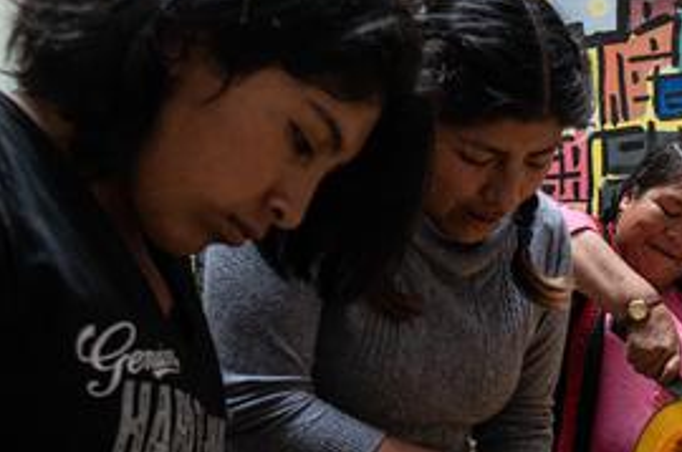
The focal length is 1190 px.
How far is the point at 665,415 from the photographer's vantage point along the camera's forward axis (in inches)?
97.2

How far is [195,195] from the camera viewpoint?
1.26 metres

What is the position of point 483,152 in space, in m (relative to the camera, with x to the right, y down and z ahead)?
(0.22, -0.11, 1.80)

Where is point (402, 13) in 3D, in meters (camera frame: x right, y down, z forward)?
(0.07, -0.23, 1.33)

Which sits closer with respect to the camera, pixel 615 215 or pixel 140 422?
pixel 140 422

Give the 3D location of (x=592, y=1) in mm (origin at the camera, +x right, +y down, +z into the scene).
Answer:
(989, -882, 4655)

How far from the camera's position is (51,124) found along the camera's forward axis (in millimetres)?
1229

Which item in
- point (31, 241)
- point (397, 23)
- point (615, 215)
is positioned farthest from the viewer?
point (615, 215)

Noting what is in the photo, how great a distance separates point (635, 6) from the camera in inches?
181

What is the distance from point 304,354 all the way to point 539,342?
1.76 feet

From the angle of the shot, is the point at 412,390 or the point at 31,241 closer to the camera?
the point at 31,241

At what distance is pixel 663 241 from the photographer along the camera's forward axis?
10.3 feet

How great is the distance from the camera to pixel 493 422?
2.15 m

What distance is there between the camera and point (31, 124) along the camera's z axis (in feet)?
3.91

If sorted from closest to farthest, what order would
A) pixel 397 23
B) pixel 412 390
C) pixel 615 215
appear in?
pixel 397 23 → pixel 412 390 → pixel 615 215

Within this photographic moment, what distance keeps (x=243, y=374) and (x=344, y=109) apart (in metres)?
0.61

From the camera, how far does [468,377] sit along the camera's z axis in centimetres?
195

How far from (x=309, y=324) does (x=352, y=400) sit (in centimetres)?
18

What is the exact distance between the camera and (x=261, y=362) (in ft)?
5.76

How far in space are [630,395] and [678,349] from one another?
472mm

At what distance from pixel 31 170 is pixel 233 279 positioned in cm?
68

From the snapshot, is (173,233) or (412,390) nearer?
(173,233)

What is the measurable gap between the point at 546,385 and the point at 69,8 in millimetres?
1247
